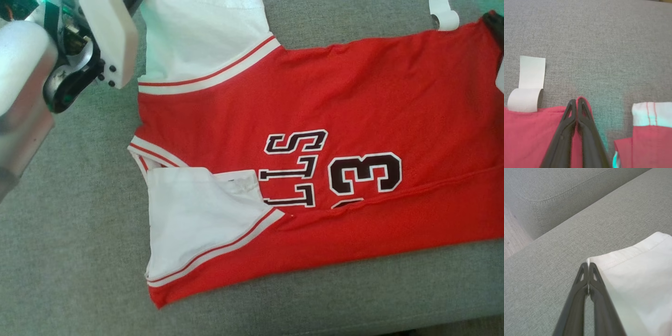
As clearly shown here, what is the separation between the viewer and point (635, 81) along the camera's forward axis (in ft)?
0.412

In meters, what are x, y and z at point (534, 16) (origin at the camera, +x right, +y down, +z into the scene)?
(-0.075, -0.094, 0.159)

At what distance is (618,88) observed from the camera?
121 mm

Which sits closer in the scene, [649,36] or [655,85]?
[655,85]

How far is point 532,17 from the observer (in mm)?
158

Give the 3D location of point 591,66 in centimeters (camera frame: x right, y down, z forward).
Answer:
(0.4, -1.9, 12.9)

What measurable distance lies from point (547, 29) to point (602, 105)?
12.0 cm

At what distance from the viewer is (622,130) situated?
0.105 m

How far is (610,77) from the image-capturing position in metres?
0.125

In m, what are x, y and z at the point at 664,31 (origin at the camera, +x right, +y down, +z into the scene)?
(0.098, -0.067, 0.162)

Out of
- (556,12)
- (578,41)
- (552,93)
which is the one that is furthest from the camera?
(556,12)

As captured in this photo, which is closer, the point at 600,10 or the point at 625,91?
the point at 625,91

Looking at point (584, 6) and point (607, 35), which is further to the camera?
point (584, 6)

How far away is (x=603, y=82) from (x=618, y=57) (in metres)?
0.037

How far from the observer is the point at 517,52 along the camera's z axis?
0.130 meters

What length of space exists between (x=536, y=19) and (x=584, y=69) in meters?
0.103

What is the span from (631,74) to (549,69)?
0.290 ft

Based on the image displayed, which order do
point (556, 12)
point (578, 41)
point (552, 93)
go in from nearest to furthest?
1. point (552, 93)
2. point (578, 41)
3. point (556, 12)

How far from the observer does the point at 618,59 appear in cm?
13.5

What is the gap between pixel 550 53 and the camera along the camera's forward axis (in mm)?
132

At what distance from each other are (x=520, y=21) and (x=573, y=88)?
0.123m

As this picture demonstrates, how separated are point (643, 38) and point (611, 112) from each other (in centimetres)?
10.4

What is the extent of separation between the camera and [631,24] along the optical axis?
0.163m
